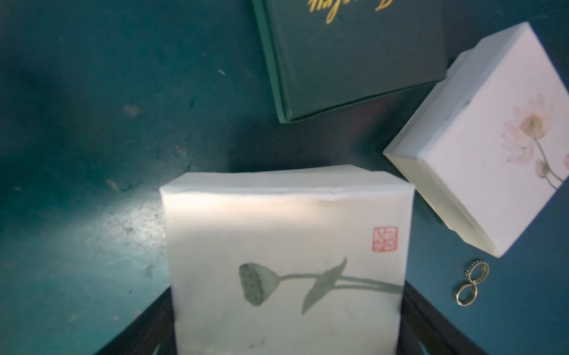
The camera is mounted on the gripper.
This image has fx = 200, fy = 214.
Estimate the distance between the camera and point (491, 153).
(A) 5.5 centimetres
(B) 11.0 centimetres
Answer:
(B)
Farther one, point (327, 265) or point (512, 138)?
(A) point (327, 265)
(B) point (512, 138)
Answer:
(B)
Distance of point (512, 138) relative to point (47, 48)?
(A) 13.9 centimetres
(B) 77.7 centimetres
(C) 24.7 centimetres
(D) 43.8 centimetres
Answer:
(C)
From where this photo was taken, how far away is point (471, 116)?
(A) 10.4 centimetres
(B) 4.8 centimetres
(C) 48.6 centimetres
(D) 22.5 centimetres
Answer:
(A)
How far away from the viewer does point (47, 48) sit?
(A) 14.1 centimetres
(B) 9.7 centimetres
Answer:
(B)
How far from the camera would you say point (506, 133) is?
(A) 5.9 centimetres
(B) 11.0 centimetres
Answer:
(B)
Is point (151, 275) less than 9 centimetres from the camera?
(A) No
(B) Yes
Answer:
(A)
